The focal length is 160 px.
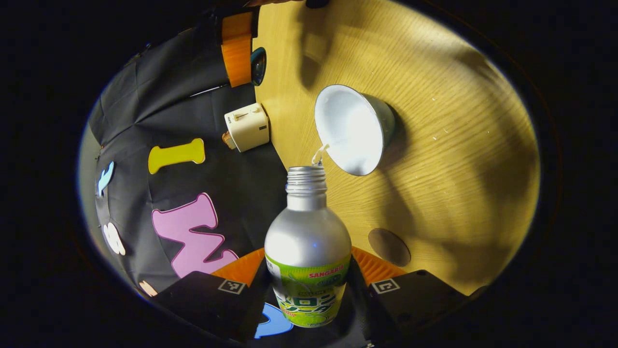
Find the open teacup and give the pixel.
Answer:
[353,128]

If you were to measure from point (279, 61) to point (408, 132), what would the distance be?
36.8 cm

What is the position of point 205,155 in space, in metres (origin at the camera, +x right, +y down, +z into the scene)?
(-0.460, -0.110, 0.578)

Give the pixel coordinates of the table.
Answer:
(459, 144)

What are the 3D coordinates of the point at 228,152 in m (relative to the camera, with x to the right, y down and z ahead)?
(-0.358, -0.128, 0.624)

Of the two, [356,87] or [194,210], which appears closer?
[356,87]

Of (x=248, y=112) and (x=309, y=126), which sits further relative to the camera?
(x=248, y=112)

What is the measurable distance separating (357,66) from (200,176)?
65.2cm

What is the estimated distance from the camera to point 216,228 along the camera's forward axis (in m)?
0.451

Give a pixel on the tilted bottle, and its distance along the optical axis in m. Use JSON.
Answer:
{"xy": [307, 242], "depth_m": 0.087}

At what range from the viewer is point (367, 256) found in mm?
109

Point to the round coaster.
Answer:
(389, 247)

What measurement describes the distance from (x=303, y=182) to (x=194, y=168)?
2.120 ft

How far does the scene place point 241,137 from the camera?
56.3cm

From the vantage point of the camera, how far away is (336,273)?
8.5 cm

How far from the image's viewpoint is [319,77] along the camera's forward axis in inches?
8.06

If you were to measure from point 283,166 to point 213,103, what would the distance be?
53.6 centimetres

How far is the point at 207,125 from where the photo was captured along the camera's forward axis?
2.102 feet

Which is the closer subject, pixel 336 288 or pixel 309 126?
pixel 336 288

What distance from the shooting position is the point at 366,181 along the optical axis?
23.7 cm

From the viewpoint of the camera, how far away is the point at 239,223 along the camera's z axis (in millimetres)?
496
